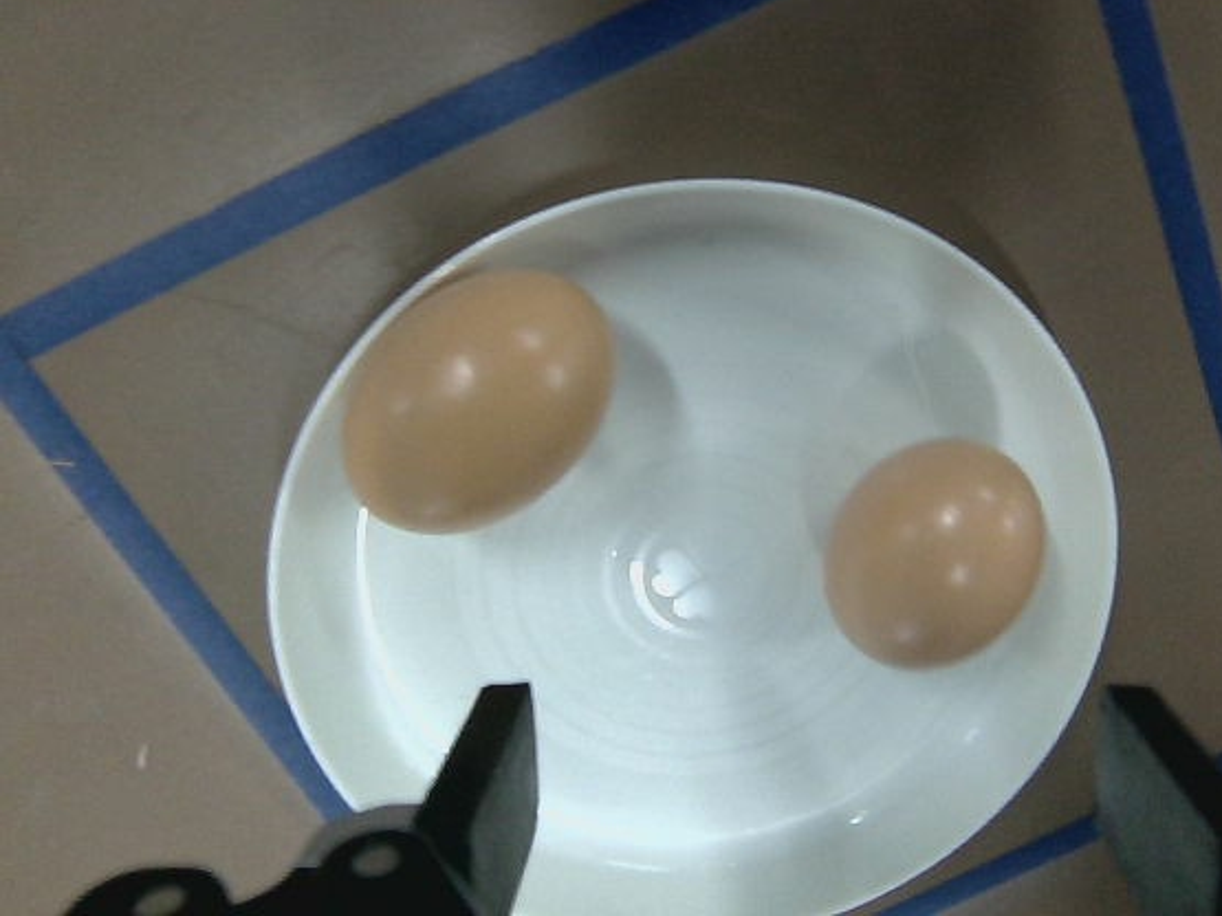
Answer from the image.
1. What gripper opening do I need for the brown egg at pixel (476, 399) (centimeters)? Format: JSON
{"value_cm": 5.7}
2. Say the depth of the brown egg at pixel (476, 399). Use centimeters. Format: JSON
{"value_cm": 18.1}
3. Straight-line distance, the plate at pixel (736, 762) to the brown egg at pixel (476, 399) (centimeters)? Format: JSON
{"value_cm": 12.6}
